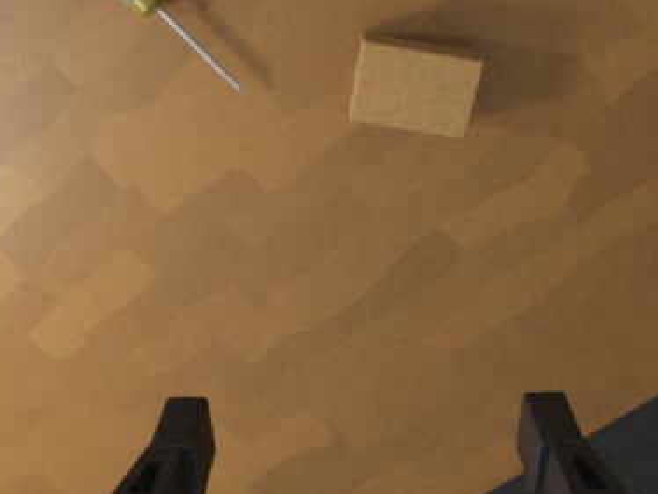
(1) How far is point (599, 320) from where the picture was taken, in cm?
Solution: 44.8
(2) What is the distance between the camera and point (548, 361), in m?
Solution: 0.463
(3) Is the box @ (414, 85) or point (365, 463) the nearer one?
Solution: box @ (414, 85)
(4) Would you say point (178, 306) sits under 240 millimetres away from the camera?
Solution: No.
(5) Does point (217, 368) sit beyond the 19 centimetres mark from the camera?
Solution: Yes.
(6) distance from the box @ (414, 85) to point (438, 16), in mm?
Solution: 46
